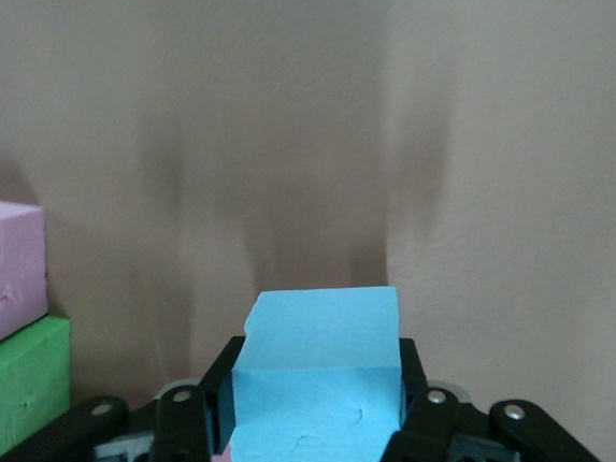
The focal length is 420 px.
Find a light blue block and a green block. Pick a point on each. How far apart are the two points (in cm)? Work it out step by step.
Light blue block: pixel (316, 375), depth ≈ 12.8 cm
Green block: pixel (34, 354), depth ≈ 20.3 cm
Difference in the image plane ≈ 14.5 cm
Depth difference = 20.3 - 12.8 = 7.5 cm
Straight-line distance = sqrt(difference in the image plane^2 + depth difference^2) = sqrt(14.5^2 + 7.5^2) = 16.3 cm
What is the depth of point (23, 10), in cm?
19.2
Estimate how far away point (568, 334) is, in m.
0.21
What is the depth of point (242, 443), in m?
0.13
